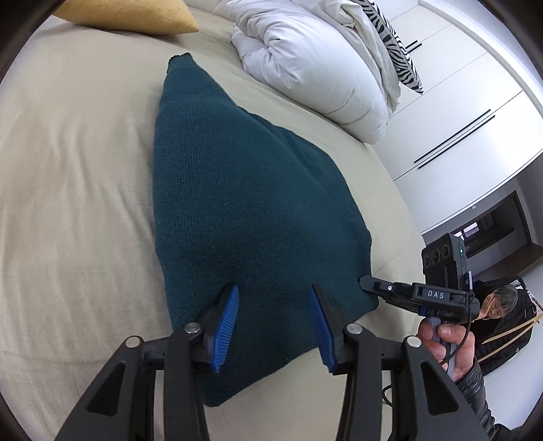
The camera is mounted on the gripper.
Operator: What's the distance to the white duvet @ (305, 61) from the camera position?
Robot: about 32.4 cm
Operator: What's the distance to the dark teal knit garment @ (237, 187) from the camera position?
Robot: about 11.9 cm
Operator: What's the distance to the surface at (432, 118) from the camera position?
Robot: about 110.9 cm
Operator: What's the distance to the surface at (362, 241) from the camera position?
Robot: about 22.7 cm
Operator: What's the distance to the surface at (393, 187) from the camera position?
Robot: about 83.9 cm
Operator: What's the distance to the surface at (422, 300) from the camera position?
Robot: about 16.3 cm
